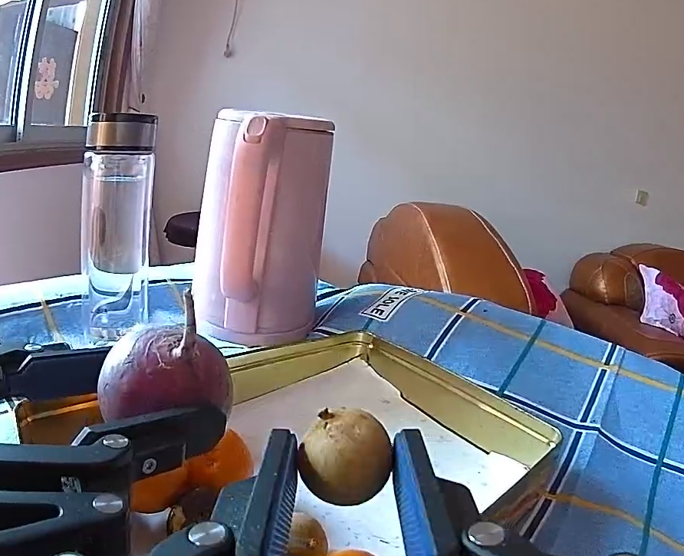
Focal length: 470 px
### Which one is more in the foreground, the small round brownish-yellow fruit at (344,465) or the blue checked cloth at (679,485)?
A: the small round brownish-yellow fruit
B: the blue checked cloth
A

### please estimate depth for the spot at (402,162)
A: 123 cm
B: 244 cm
B

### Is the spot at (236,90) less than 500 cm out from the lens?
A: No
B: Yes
B

